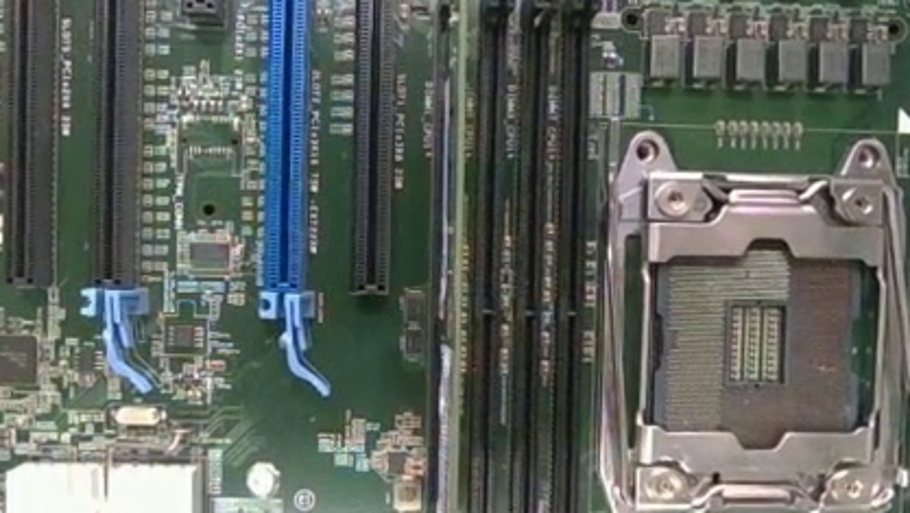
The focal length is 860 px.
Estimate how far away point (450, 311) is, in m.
0.21
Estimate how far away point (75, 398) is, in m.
0.21
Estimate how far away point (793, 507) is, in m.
0.21
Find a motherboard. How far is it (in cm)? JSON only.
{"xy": [575, 182], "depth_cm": 21.0}
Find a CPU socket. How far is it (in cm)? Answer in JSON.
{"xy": [758, 356], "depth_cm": 21.2}
